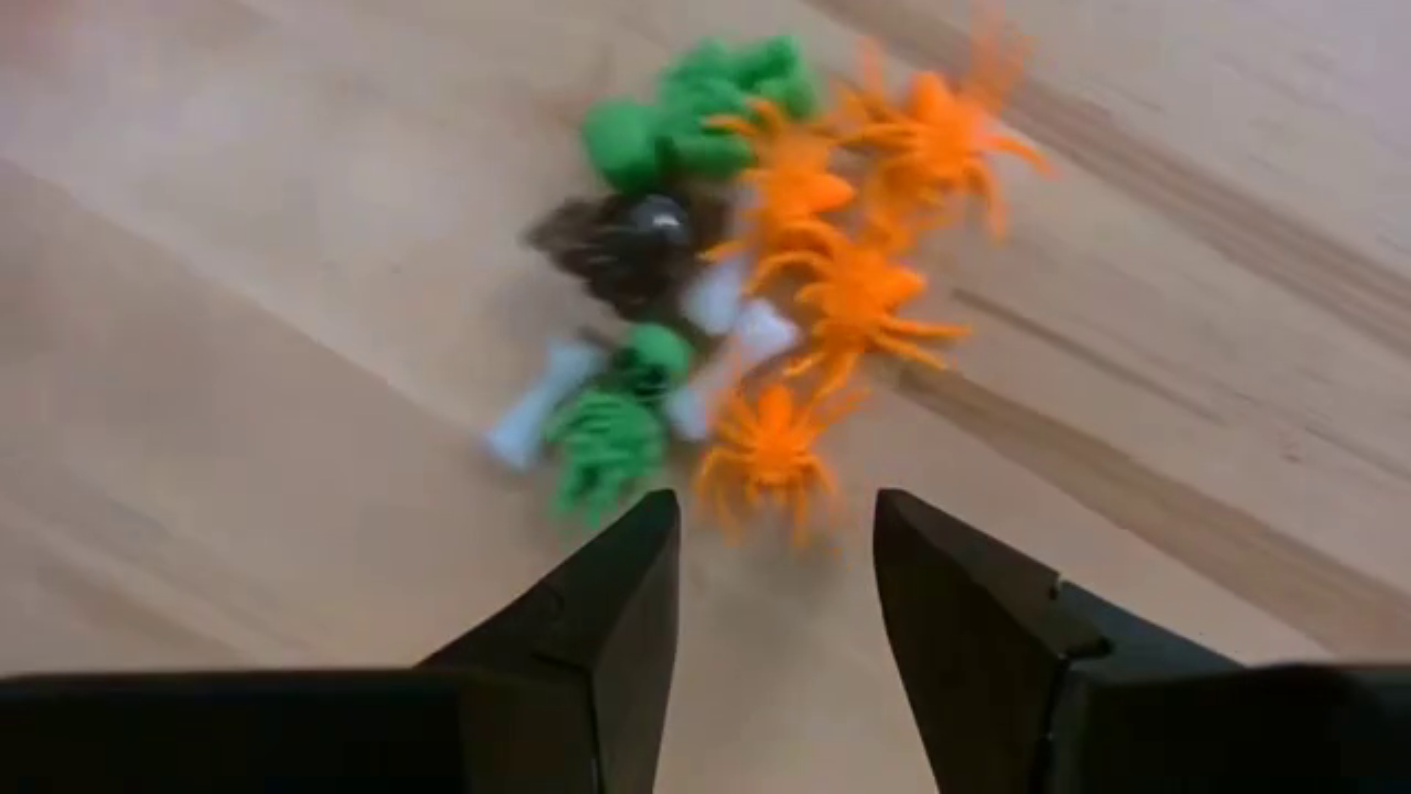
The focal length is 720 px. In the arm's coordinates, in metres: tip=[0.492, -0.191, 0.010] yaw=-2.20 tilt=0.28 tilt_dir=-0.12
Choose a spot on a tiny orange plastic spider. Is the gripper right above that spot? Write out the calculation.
Tiny orange plastic spider: at (766, 448)
Going straight down, the gripper lands at: (790, 502)
Offset right in the image ≈ -0.004 m
Offset up in the image ≈ 0.009 m
Image right, in the arm's axes = (cos(yaw), sin(yaw)) = (cos(-2.20), sin(-2.20)) = (-0.589, -0.808)
Image up, in the arm's axes = (-sin(yaw), cos(yaw)) = (0.808, -0.589)
Move = offset right × image right + offset up × image up = -0.004 × (-0.589, -0.808) + 0.009 × (0.808, -0.589) = (0.010, -0.002) m
New position = tip + move = (0.492, -0.191) + (0.010, -0.002) = (0.502, -0.193) m
Length of the move = √(0.010² + (-0.002)²) = 0.010 m
Lined up (within 0.02 m)? 0.010 < 0.02, so yes
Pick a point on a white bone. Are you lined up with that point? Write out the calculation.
White bone: at (576, 362)
Going straight down, the gripper lands at: (790, 502)
Offset right in the image ≈ -0.034 m
Offset up in the image ≈ 0.023 m
Image right, in the arm's axes = (cos(yaw), sin(yaw)) = (cos(-2.20), sin(-2.20)) = (-0.589, -0.808)
Image up, in the arm's axes = (-sin(yaw), cos(yaw)) = (0.808, -0.589)
Move = offset right × image right + offset up × image up = -0.034 × (-0.589, -0.808) + 0.023 × (0.808, -0.589) = (0.039, 0.014) m
New position = tip + move = (0.492, -0.191) + (0.039, 0.014) = (0.531, -0.177) m
Length of the move = √(0.039² + 0.014²) = 0.041 m
Lined up (within 0.02 m)? 0.041 ≥ 0.02, so no
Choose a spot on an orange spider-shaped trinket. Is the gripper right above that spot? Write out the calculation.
Orange spider-shaped trinket: at (938, 133)
Going straight down, the gripper lands at: (790, 502)
Offset right in the image ≈ 0.020 m
Offset up in the image ≈ 0.057 m
Image right, in the arm's axes = (cos(yaw), sin(yaw)) = (cos(-2.20), sin(-2.20)) = (-0.589, -0.808)
Image up, in the arm's axes = (-sin(yaw), cos(yaw)) = (0.808, -0.589)
Move = offset right × image right + offset up × image up = 0.020 × (-0.589, -0.808) + 0.057 × (0.808, -0.589) = (0.034, -0.050) m
New position = tip + move = (0.492, -0.191) + (0.034, -0.050) = (0.526, -0.241) m
Length of the move = √(0.034² + (-0.050)²) = 0.060 m
Lined up (within 0.02 m)? 0.060 ≥ 0.02, so no
